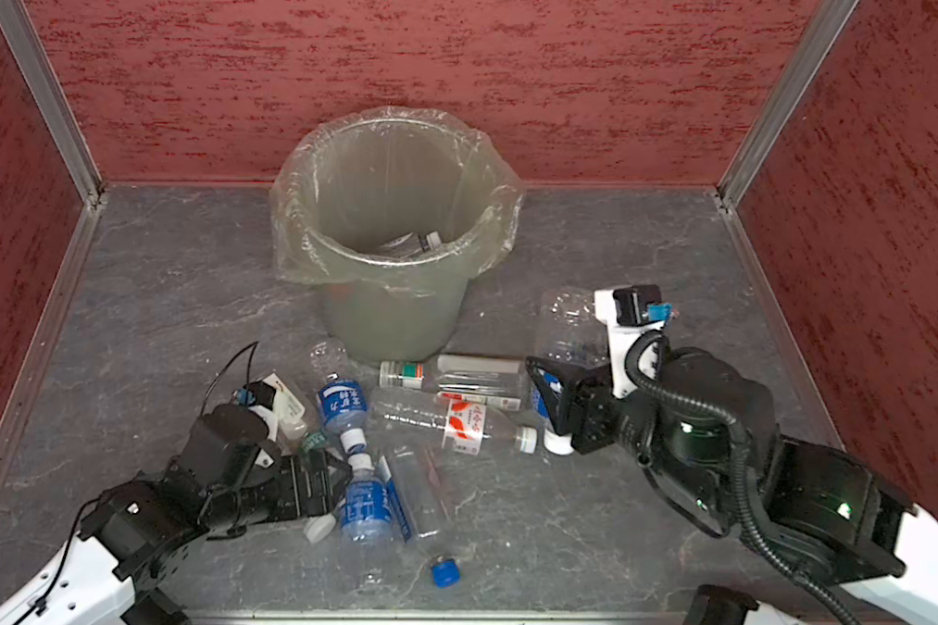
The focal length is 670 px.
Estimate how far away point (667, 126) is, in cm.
116.4
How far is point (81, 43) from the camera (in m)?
1.044
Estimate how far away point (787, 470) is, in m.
0.483
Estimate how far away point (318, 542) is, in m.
0.834
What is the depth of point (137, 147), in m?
1.217
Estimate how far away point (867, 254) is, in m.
0.931
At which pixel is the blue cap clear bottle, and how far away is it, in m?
(418, 480), 0.867 m
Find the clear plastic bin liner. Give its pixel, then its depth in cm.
(368, 202), 102.3 cm
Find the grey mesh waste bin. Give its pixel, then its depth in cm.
(393, 214), 100.8 cm
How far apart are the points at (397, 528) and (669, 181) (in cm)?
82.1
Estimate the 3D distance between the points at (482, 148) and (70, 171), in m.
0.773
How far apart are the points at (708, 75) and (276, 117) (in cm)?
71.6
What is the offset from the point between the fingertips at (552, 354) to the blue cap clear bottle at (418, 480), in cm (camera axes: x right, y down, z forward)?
-12.3, 19.4, 20.2
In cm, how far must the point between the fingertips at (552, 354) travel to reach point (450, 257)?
17.4
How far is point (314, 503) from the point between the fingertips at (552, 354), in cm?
29.0
